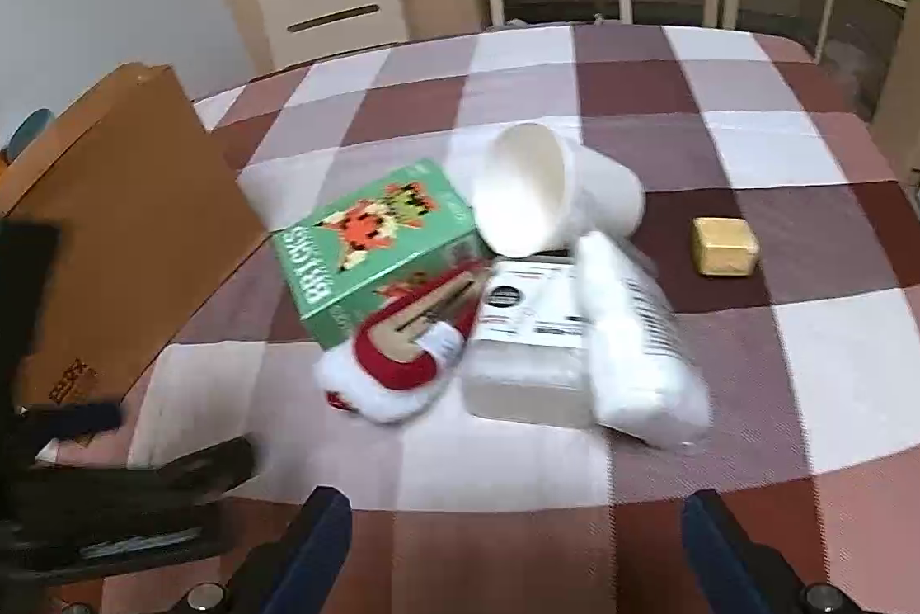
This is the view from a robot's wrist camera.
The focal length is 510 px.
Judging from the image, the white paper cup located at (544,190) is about 9.0 centimetres long.
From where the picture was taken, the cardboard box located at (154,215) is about 26.3 centimetres away.
